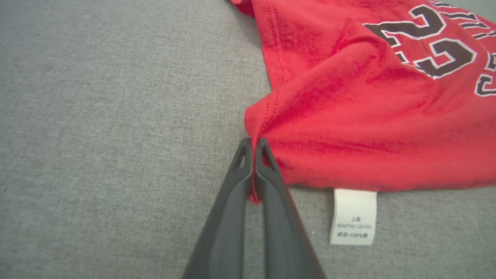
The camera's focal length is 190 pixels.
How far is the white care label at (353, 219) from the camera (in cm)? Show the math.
Real size ≈ 3.2 cm
Opposite edges: (351, 245), (356, 190)
Apparent size = sqrt((356 - 351)^2 + (245 - 190)^2) = 55 px
Distance from the camera = focal length * real size / apparent size = 190 * 3.2 / 55 = 11.1 cm
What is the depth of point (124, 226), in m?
0.093
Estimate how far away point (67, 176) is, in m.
0.099
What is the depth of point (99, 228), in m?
0.091
